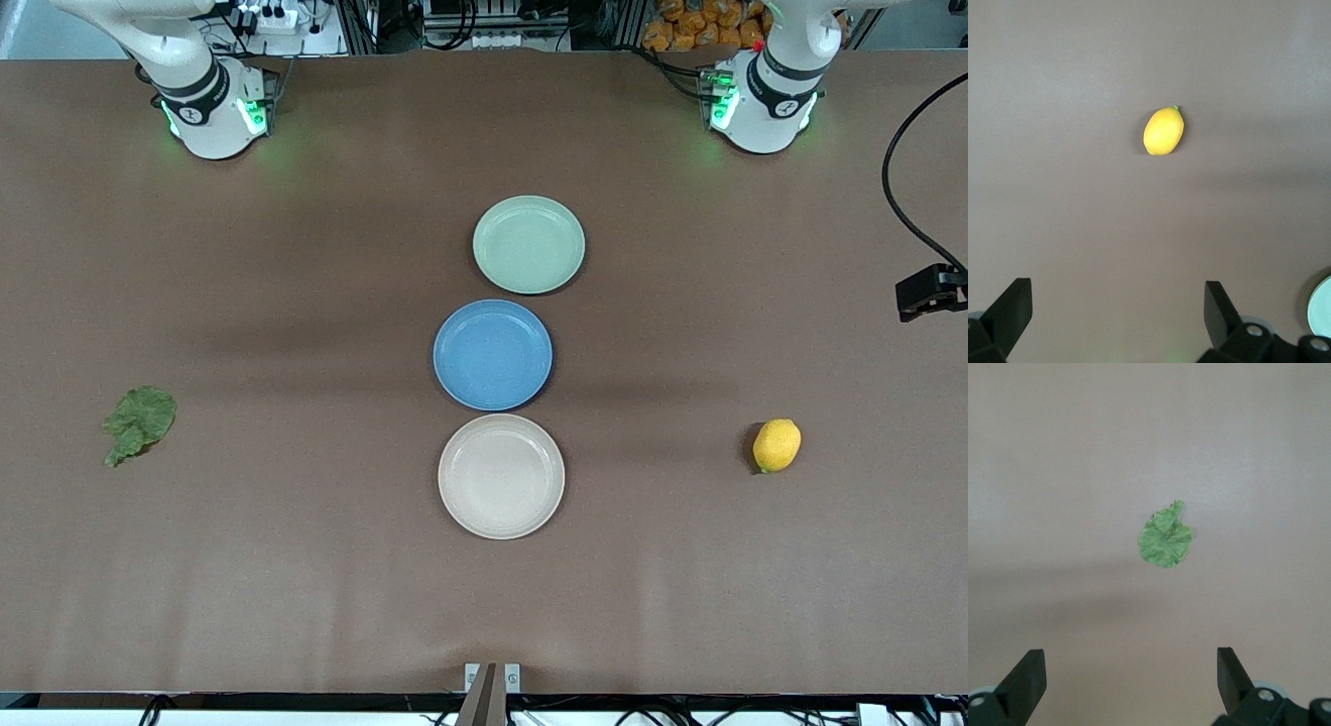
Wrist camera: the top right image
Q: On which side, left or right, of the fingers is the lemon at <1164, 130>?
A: right
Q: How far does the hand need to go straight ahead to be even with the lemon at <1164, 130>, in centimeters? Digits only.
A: 34.2
